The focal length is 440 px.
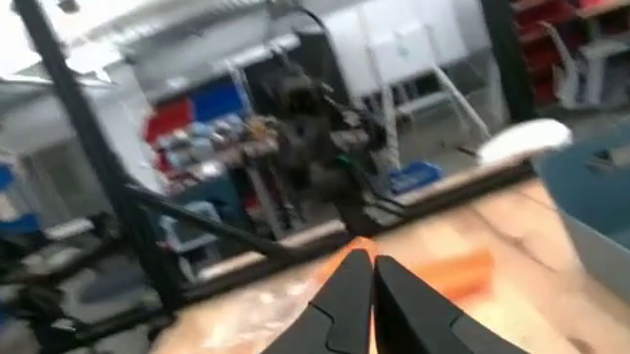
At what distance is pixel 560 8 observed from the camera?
3.76 m

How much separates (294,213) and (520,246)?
2709 mm

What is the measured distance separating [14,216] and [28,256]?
12.303ft

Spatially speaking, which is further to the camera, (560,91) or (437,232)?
(560,91)

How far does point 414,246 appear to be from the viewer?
0.65 m

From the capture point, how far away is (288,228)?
2.98 m

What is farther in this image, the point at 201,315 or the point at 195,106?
the point at 195,106

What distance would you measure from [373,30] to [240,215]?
8.673 ft

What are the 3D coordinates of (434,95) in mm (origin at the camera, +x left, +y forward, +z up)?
(-1261, 4541, 847)

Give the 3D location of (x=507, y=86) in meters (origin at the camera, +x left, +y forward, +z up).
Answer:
(-1.834, 4.091, 0.860)

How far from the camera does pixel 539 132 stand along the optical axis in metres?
1.86

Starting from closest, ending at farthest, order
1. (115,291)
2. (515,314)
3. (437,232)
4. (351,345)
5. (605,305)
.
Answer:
(351,345) → (605,305) → (515,314) → (437,232) → (115,291)

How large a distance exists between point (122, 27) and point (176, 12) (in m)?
0.58

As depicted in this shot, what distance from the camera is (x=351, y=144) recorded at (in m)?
0.60

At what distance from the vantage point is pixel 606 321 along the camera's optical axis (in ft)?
1.15

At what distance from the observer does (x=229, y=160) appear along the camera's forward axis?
2594 millimetres

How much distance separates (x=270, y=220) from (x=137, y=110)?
260.2 centimetres

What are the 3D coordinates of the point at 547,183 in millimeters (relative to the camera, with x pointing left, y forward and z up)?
(-234, 427, -6)

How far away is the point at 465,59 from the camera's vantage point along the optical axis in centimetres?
446.2

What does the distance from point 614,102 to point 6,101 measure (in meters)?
5.54

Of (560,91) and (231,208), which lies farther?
(560,91)

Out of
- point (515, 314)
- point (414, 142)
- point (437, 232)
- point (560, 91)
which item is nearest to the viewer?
point (515, 314)

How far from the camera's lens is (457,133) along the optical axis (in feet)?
15.17
